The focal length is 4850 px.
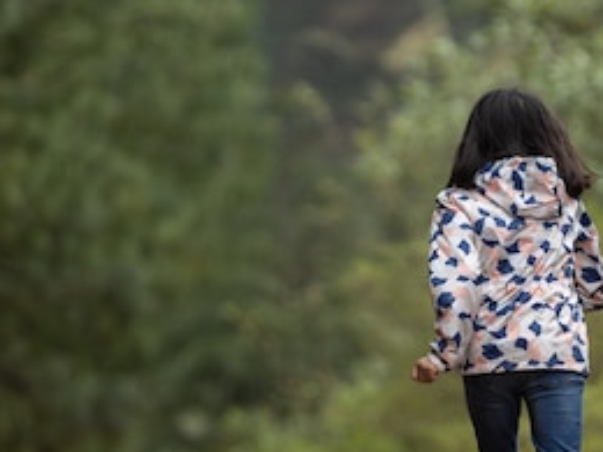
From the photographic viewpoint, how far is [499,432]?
16.0 metres

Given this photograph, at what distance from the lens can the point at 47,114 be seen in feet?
160

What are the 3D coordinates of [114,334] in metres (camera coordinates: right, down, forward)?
(-2.24, 1.31, 58.33)

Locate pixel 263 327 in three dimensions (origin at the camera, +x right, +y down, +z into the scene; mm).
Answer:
(-627, 1671, 79486)

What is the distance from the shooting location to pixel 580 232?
642 inches

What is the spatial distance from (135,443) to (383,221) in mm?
6490

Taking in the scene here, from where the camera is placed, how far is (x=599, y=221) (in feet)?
152

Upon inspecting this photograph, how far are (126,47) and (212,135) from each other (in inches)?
702

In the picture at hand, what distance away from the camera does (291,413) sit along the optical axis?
3006 inches

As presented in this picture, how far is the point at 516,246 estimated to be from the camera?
16.0 metres

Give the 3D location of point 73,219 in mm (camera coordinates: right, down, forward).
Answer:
(-2419, -74, 51401)

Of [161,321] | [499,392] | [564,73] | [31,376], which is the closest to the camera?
[499,392]

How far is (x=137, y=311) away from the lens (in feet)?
189

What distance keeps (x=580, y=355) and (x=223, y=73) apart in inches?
2461

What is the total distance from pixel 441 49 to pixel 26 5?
7.49m

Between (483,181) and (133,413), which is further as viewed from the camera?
(133,413)

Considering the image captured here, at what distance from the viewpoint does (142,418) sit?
69471 millimetres

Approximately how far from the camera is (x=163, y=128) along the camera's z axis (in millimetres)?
67134

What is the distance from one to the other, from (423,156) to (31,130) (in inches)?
284

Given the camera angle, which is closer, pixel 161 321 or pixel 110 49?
pixel 110 49

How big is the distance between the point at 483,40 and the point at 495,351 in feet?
119

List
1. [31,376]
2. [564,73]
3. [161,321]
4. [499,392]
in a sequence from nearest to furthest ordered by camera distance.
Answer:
1. [499,392]
2. [564,73]
3. [31,376]
4. [161,321]
